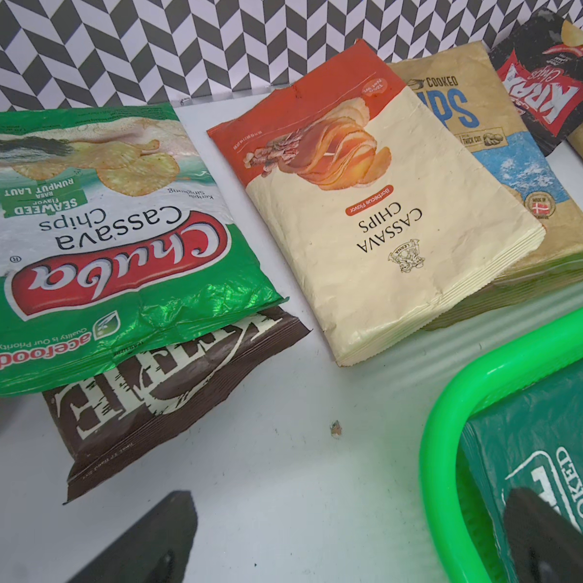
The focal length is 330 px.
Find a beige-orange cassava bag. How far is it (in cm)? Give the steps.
Pixel: (392, 219)
Opposite edges: (281, 249), (459, 143)
Size in pixels = √((459 − 281)² + (249 − 143)²) = 207 px
Actual size ≈ 19.2 cm
Distance = focal length × actual size / size in pixels = 330 × 19.2 / 207 = 30.6 cm
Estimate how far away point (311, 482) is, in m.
0.240
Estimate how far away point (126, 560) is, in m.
0.066
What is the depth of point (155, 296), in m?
0.229
